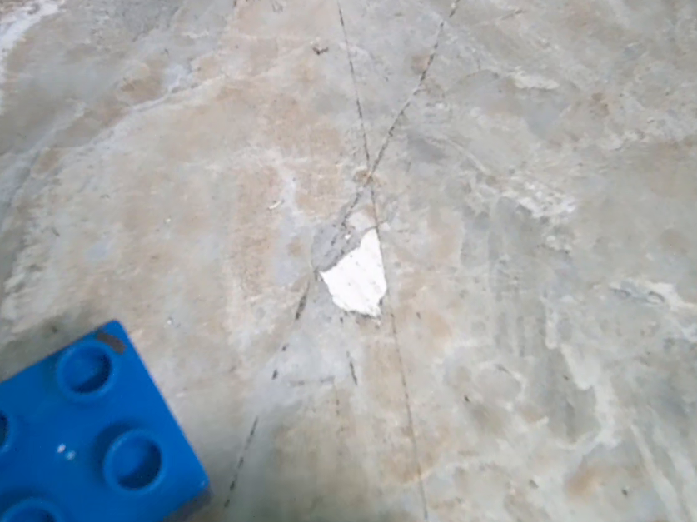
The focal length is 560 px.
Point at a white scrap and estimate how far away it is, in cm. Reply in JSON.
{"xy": [358, 284], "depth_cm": 13.1}
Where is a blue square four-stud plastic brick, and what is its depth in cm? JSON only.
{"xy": [69, 464], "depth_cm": 8.7}
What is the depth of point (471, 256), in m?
0.139
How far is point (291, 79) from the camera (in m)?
0.155
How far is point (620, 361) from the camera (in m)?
0.133
